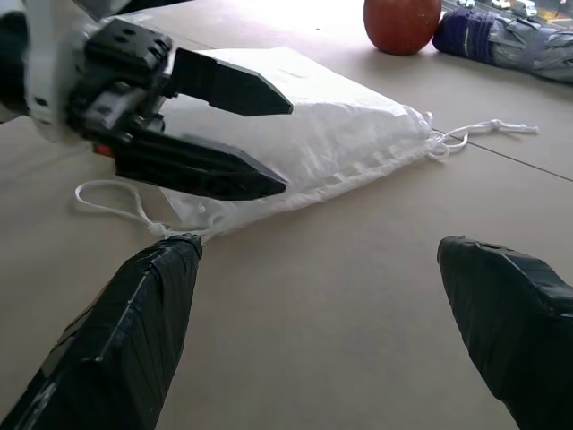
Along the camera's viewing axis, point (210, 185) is 6.3 in out.
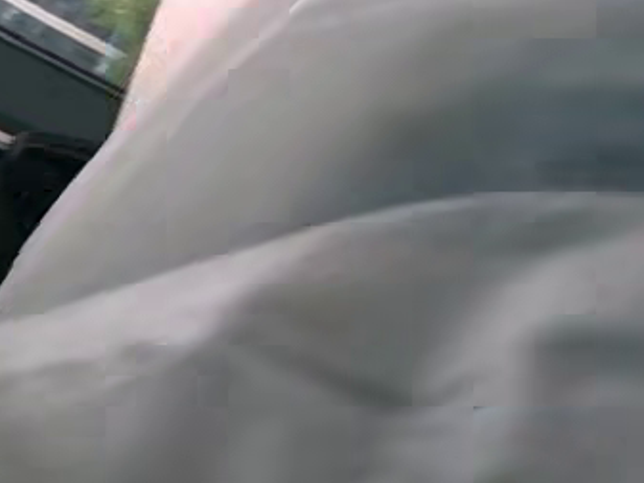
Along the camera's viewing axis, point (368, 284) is 3.0 in out.
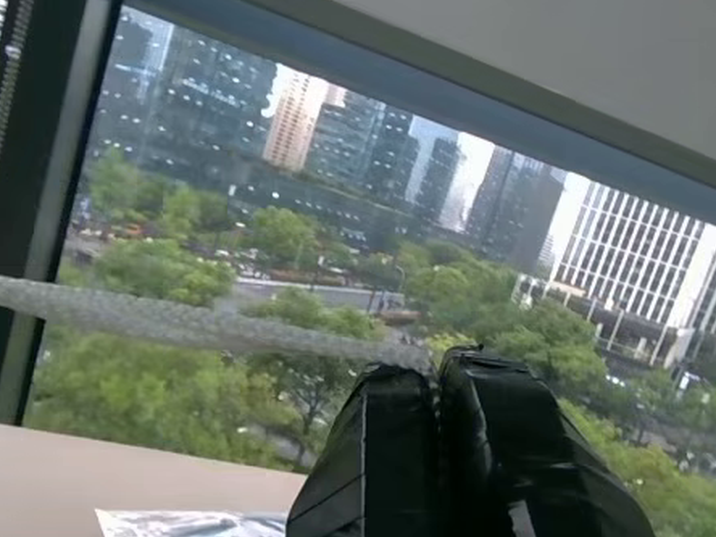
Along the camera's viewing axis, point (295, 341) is 3.6 in out.
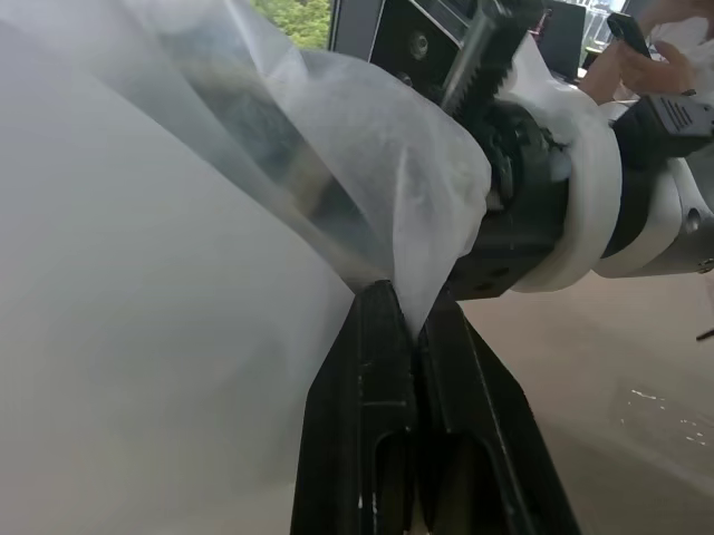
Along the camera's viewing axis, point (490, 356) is 2.6 in out.
